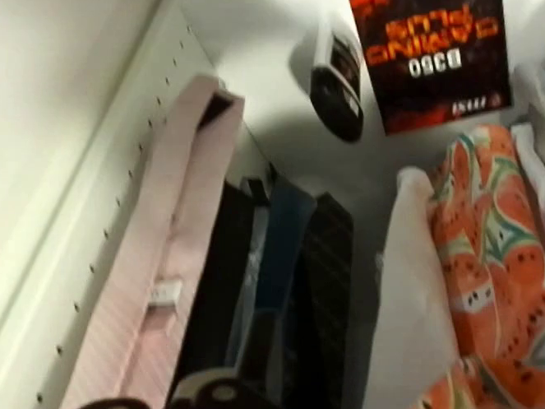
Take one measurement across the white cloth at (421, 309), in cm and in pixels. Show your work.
Real size ≈ 5.1 cm
Edge pixels: (379, 303), (449, 313)
Size in the image = √((449 − 379)² + (313 − 303)²) = 71 px
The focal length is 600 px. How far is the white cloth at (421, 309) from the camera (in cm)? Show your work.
Distance from the camera = focal length × real size / size in the image = 600 × 5.1 / 71 = 43.1 cm
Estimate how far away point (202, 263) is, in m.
0.350
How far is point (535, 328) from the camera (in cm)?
40.6
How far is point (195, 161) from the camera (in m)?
0.395
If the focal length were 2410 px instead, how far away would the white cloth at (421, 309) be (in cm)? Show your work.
Distance from the camera = focal length × real size / size in the image = 2410 × 5.1 / 71 = 173.1 cm
